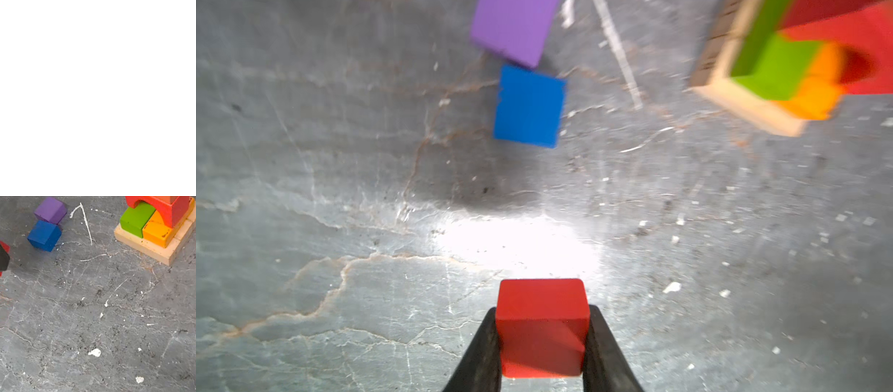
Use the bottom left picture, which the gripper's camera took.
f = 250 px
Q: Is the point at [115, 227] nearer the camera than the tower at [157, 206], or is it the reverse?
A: The tower at [157, 206].
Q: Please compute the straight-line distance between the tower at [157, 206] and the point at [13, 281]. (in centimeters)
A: Roughly 18.9 cm.
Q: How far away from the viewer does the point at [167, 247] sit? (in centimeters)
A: Roughly 26.6 cm.
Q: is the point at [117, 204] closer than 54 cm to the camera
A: Yep.
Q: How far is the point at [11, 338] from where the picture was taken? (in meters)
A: Roughly 0.290 m.
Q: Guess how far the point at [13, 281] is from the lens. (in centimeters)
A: Roughly 32.5 cm.
